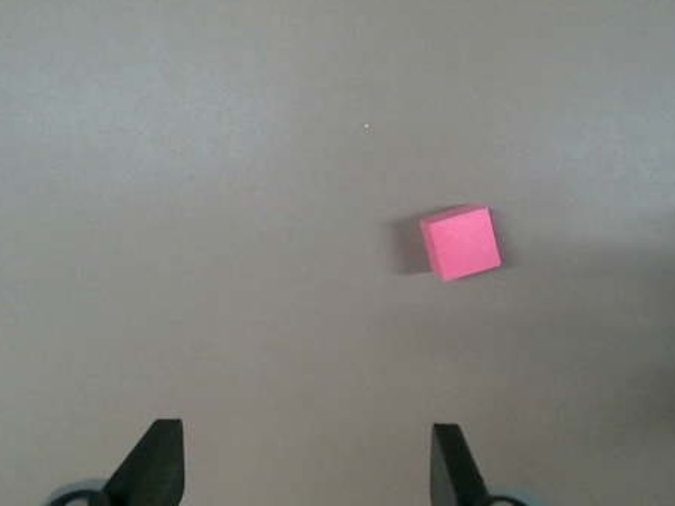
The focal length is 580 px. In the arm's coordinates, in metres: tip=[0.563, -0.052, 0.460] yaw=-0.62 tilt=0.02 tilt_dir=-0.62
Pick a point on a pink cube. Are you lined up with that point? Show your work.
Pink cube: at (460, 235)
Going straight down, the gripper lands at: (327, 268)
Gap right in the image ~ 0.131 m
Gap up in the image ~ 0.036 m
Image right, in the arm's axes = (cos(yaw), sin(yaw)) = (cos(-0.62), sin(-0.62)) = (0.814, -0.581)
Image up, in the arm's axes = (-sin(yaw), cos(yaw)) = (0.581, 0.814)
Move = gap right * image right + gap up * image up = 0.131 * (0.814, -0.581) + 0.036 * (0.581, 0.814) = (0.128, -0.047) m
New position = tip + move = (0.563, -0.052) + (0.128, -0.047) = (0.691, -0.099) m
Length of the move = sqrt(0.128**2 + (-0.047)**2) = 0.136 m
Lined up (within 0.02 m)? 0.136 >= 0.02, so no
